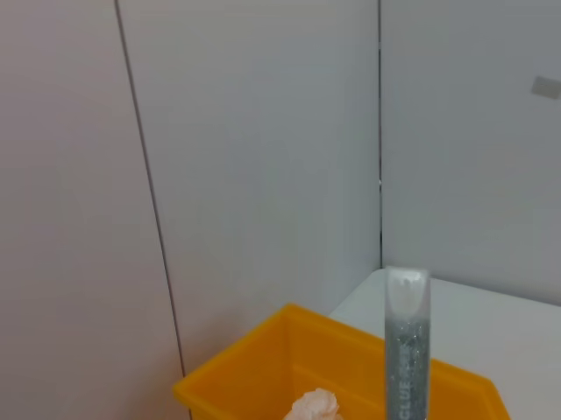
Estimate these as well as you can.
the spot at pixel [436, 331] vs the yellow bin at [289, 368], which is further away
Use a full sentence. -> Between the spot at pixel [436, 331] and the yellow bin at [289, 368], the object deeper in the scene is the spot at pixel [436, 331].
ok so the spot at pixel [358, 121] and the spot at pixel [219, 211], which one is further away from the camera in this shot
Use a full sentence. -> Between the spot at pixel [219, 211] and the spot at pixel [358, 121], the one that lies farther from the camera is the spot at pixel [358, 121].
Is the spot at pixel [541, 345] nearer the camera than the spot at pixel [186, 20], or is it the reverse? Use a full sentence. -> From the camera's viewpoint, the closer of the spot at pixel [541, 345] and the spot at pixel [186, 20] is the spot at pixel [186, 20].
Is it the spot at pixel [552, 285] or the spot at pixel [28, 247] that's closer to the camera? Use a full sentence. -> Of the spot at pixel [552, 285] and the spot at pixel [28, 247], the one in front from the camera's view is the spot at pixel [28, 247].
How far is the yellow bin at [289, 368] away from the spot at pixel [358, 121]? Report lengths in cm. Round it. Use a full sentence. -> The distance from the yellow bin at [289, 368] to the spot at pixel [358, 121] is 32 cm.
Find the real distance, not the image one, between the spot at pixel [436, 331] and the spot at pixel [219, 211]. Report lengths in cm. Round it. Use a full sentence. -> distance from the spot at pixel [436, 331] to the spot at pixel [219, 211] is roughly 31 cm
